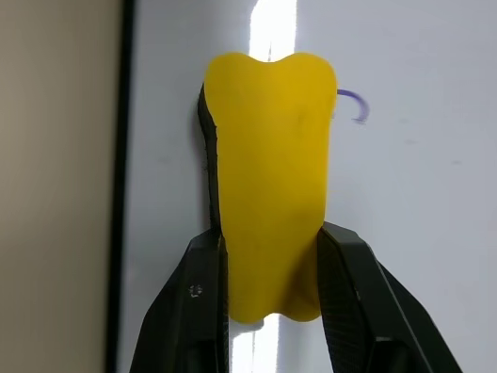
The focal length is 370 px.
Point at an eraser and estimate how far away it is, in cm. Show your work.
Pixel: (268, 177)
Edges: (270, 62), (270, 313)
Size in the image = 313 - 62 = 251 px
True size: about 6.1 cm
Distance = focal length * true size / size in the image = 370 * 6.1 / 251 = 9.0 cm
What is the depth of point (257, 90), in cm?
8.7
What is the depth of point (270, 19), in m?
0.108
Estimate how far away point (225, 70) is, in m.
0.086
